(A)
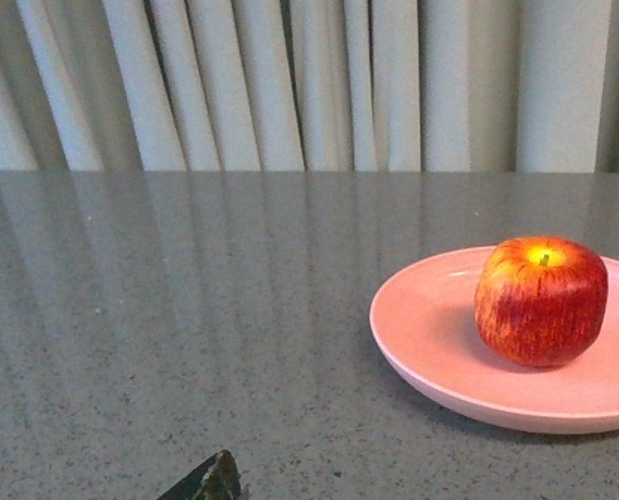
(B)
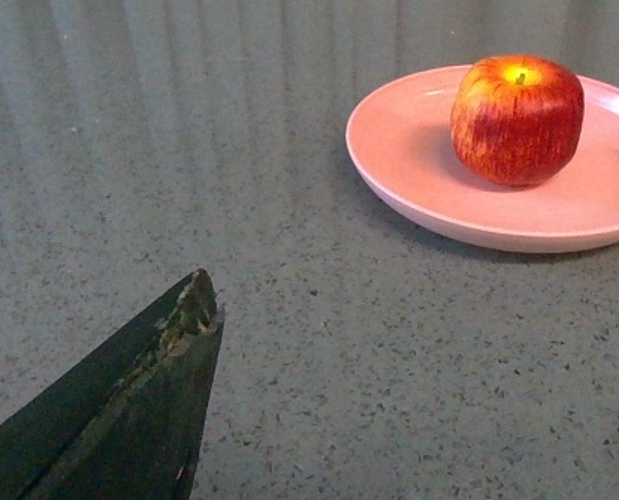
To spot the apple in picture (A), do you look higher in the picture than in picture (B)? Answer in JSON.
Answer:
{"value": "no"}
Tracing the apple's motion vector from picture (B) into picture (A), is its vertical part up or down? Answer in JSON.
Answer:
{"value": "down"}
